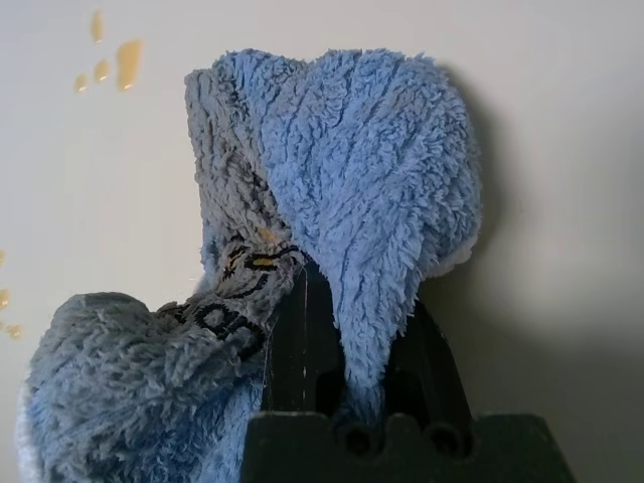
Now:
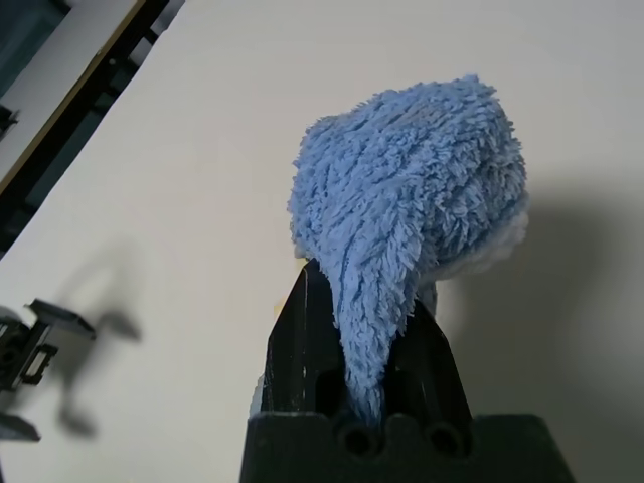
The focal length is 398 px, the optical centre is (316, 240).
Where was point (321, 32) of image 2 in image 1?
out of view
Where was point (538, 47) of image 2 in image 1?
out of view
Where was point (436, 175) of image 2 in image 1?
moved
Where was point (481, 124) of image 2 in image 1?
moved
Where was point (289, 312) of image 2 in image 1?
on the gripper
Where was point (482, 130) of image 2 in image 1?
moved
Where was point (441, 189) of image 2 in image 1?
moved
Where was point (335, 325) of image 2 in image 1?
on the gripper
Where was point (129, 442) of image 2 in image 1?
out of view
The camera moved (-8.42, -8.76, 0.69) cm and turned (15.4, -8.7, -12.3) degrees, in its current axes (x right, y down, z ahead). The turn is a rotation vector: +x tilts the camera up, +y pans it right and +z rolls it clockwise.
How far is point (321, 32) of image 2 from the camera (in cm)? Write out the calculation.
Same point in image 1: out of view, so can't triangulate
Depth by eye ≈ 42.1 cm
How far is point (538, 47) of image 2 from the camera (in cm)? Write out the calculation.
Same point in image 1: out of view, so can't triangulate
Depth by eye ≈ 23.7 cm
